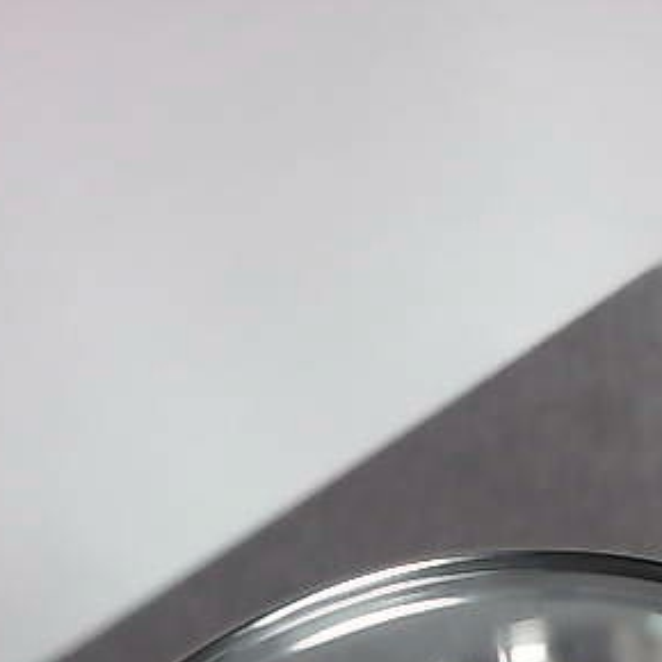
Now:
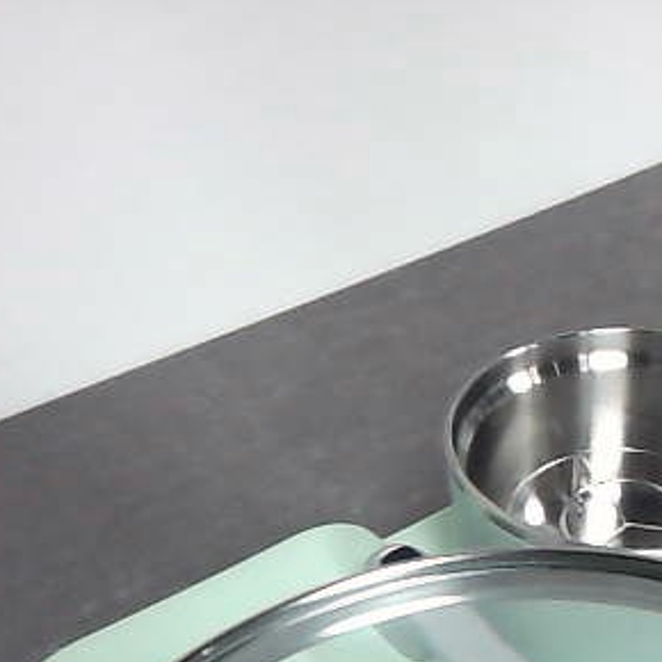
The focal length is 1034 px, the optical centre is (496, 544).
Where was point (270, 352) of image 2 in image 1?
[180, 627]
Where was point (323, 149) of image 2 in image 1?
[201, 418]
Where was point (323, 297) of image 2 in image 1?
[225, 553]
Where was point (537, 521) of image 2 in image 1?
out of view
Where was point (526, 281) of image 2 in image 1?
[426, 500]
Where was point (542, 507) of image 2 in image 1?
out of view
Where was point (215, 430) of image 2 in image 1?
out of view
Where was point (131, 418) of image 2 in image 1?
out of view
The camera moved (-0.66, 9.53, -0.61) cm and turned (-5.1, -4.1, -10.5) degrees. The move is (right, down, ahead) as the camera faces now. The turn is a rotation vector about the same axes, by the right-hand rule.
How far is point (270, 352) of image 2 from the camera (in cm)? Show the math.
Same point in image 1: (180, 627)
Lens distortion: small
Corrected for the turn = (180, 627) rotated by (5.1, 4.1, 10.5) degrees = (258, 483)
Shift in y = 483 − 352 = 131 px
Pixels from centre = 483 − 544 = -61 px
Depth = (focal length × move down − pixels from centre × move ahead) ÷ shift = (1034 × 9.53 − (-61) × (-0.61)) ÷ 131 = (9854.02 − 37.21) ÷ 131 = 9816.81 ÷ 131 = 74.9 cm
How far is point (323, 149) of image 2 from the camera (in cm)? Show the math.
Same point in image 1: (201, 418)
Lens distortion: small
Corrected for the turn = (201, 418) rotated by (5.1, 4.1, 10.5) degrees = (311, 281)
Shift in y = 281 − 149 = 132 px
Pixels from centre = 281 − 544 = -263 px
Depth = (focal length × move down − pixels from centre × move ahead) ÷ shift = (1034 × 9.53 − (-263) × (-0.61)) ÷ 132 = (9854.02 − 160.43) ÷ 132 = 9693.59 ÷ 132 = 73.4 cm
